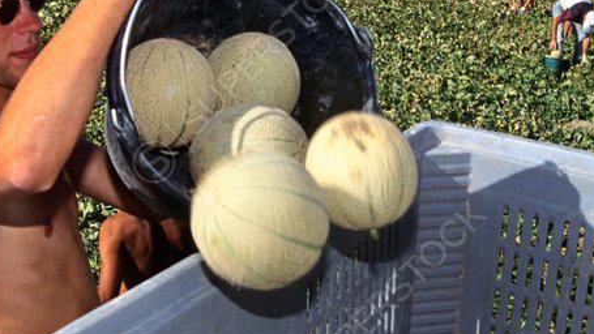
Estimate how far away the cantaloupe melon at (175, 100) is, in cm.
216.0
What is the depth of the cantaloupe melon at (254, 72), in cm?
233.2
